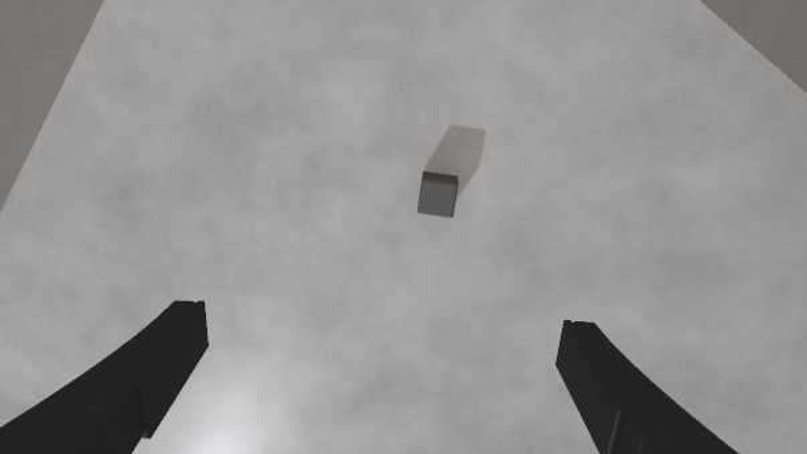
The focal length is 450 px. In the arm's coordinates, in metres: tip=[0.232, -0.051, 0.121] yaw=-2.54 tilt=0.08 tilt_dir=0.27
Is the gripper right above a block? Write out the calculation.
Block: pixel (438, 194)
Spot straight below the gripper: (413, 165)
Offset right in the picture ≈ 0.017 m
Offset up in the picture ≈ -0.012 m
Picture right, in the arm's axes = (cos(yaw), sin(yaw)) = (cos(-2.54), sin(-2.54)) = (-0.824, -0.566)
Picture up, in the arm's axes = (-sin(yaw), cos(yaw)) = (0.566, -0.824)
Move = offset right * picture right + offset up * picture up = 0.017 * (-0.824, -0.566) + (-0.012) * (0.566, -0.824) = (-0.021, 0.000) m
Goal = tip + move = (0.232, -0.051) + (-0.021, 0.000) = (0.211, -0.051) m
Distance to move = sqrt((-0.021)^2 + 0.000^2) = 0.021 m
Lined up (within 0.02 m)? 0.021 >= 0.02, so no
